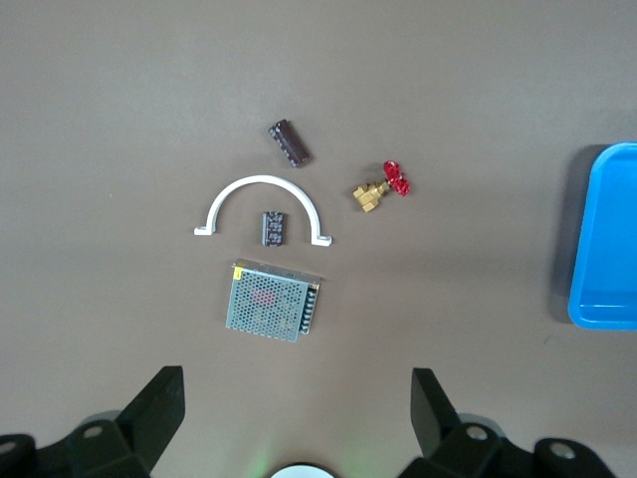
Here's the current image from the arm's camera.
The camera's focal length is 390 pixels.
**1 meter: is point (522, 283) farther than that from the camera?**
no

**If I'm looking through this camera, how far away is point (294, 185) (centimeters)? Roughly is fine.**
54

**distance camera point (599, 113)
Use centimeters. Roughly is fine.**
51

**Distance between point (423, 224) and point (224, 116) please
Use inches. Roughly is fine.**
13

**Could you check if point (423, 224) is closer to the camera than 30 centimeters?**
no

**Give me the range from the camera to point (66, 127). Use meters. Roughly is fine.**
0.55

